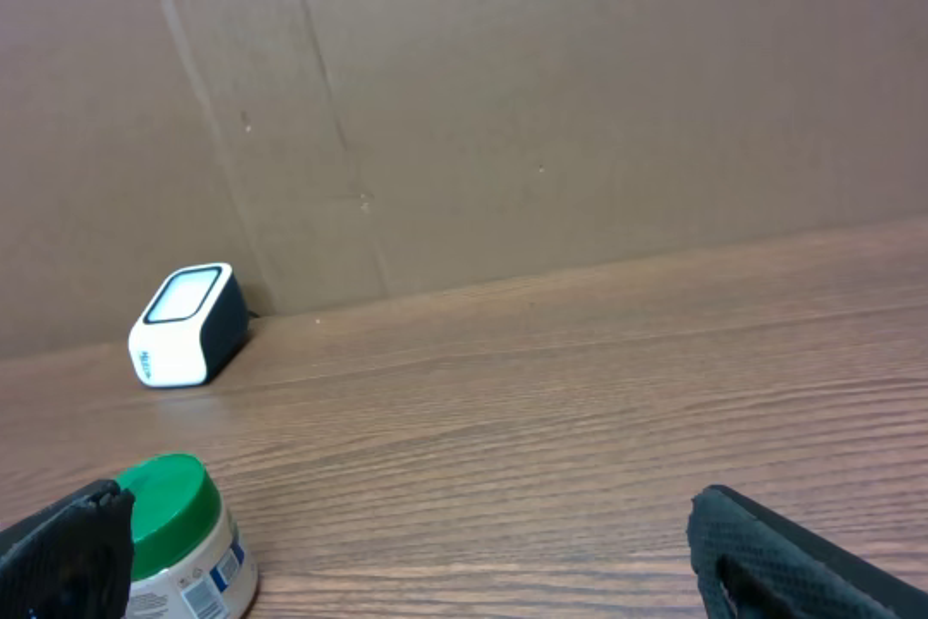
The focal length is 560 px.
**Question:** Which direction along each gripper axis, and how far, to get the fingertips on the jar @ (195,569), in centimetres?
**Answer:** The move is 11.5 cm to the left, 16.3 cm down and 12.4 cm forward.

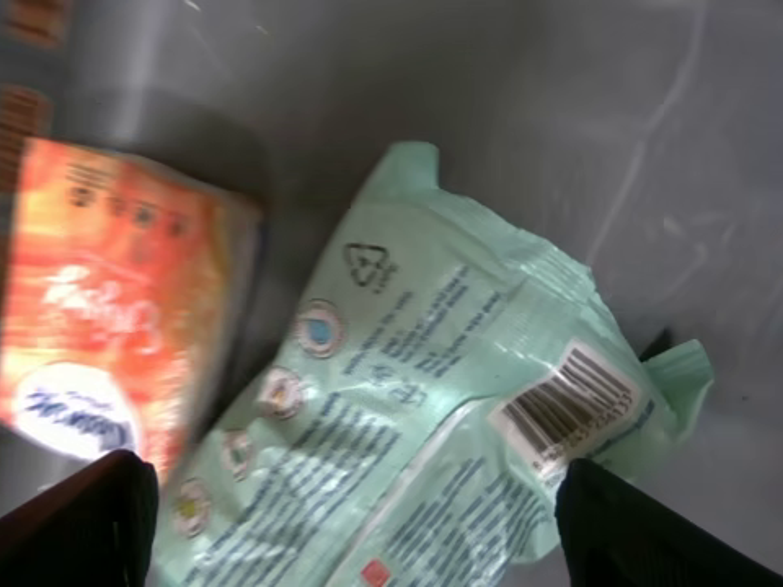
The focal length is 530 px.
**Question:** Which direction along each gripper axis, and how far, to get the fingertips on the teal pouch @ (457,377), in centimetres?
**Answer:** The move is 2.2 cm to the right, 1.0 cm up and 1.8 cm forward.

